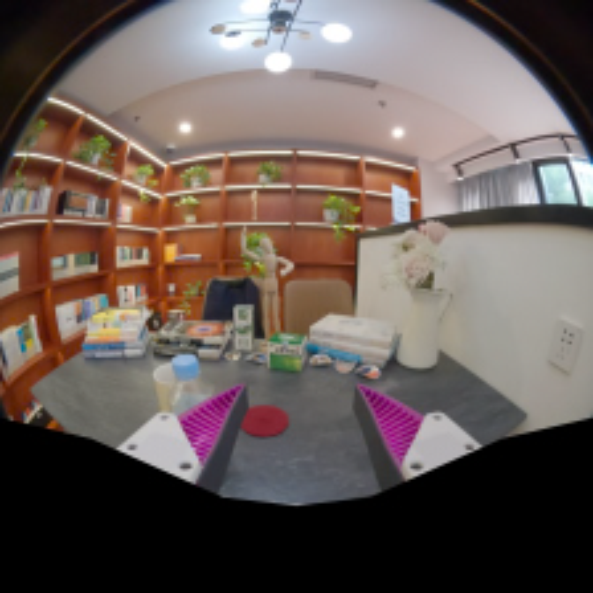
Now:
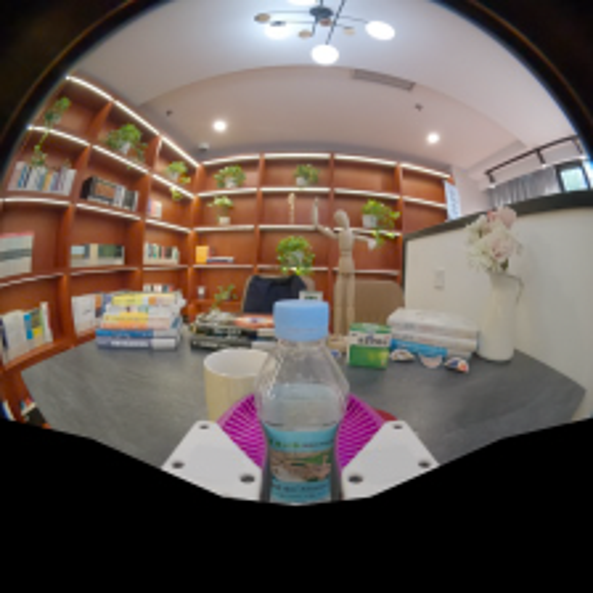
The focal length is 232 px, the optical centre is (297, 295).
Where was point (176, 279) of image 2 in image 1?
[147, 277]
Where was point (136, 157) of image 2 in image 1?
[106, 166]
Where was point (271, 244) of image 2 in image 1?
[235, 241]
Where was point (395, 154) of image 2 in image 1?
[359, 149]
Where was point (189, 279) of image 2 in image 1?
[159, 277]
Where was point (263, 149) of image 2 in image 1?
[227, 148]
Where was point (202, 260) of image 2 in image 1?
[171, 258]
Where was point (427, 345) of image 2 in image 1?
[344, 352]
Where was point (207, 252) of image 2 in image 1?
[176, 250]
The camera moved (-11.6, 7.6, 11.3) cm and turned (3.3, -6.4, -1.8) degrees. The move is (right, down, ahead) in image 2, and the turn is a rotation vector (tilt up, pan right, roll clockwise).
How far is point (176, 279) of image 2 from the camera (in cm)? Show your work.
Match in image 1: (147, 277)
Lens distortion: too large to triangulate
Depth by eye ≈ 255.0 cm
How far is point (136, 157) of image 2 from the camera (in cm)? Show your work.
Match in image 1: (106, 166)
Lens distortion: too large to triangulate
Depth by eye ≈ 126.8 cm
